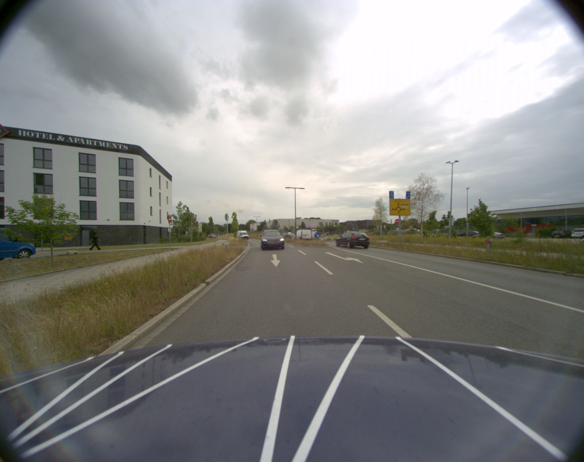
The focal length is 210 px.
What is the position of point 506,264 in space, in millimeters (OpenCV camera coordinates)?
(8689, 1274, 8336)

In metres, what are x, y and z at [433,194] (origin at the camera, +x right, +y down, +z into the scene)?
(15.67, -4.38, 22.95)

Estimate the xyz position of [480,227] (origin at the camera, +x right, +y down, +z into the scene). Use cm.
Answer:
(1999, -60, 2182)

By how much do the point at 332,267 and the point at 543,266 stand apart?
7710mm

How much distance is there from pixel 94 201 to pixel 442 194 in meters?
44.1

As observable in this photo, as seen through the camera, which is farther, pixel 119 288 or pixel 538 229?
pixel 538 229

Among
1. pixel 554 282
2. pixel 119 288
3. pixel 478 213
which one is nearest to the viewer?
pixel 119 288

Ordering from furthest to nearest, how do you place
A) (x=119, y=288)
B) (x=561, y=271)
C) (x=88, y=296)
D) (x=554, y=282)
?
(x=561, y=271) > (x=554, y=282) > (x=119, y=288) > (x=88, y=296)

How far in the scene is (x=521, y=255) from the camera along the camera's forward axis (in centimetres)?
883

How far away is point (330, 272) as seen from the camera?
7.95 metres

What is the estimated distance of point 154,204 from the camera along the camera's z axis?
116ft

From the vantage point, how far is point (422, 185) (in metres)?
24.1

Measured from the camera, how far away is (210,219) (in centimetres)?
6823

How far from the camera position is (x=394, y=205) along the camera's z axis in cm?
1702

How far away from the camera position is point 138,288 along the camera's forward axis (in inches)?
237

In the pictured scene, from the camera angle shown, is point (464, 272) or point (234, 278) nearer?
point (234, 278)

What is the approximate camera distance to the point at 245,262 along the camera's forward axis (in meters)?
10.9

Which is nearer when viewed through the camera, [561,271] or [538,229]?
[561,271]

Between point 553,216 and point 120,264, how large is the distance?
73448 mm

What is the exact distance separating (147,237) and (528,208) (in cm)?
7564

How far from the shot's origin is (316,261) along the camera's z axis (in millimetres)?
10703

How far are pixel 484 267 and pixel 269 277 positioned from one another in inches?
365

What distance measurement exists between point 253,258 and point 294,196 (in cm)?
1601
